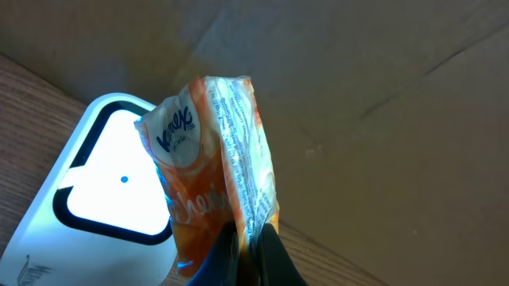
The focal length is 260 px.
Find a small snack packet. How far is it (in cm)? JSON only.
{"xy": [202, 134], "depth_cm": 8.7}
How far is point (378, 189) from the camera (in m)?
0.28
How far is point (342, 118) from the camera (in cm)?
23.0
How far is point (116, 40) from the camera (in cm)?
21.1
